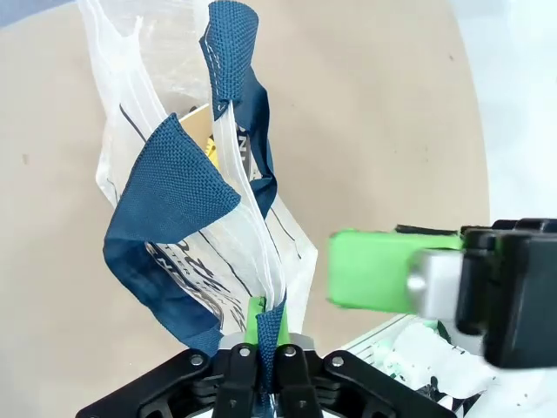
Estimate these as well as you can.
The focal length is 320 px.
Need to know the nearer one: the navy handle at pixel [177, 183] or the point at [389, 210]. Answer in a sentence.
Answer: The navy handle at pixel [177, 183] is the nearer one.
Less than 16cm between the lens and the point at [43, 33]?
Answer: No.
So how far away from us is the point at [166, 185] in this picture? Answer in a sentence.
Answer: The point at [166, 185] sits about 11.4cm away.
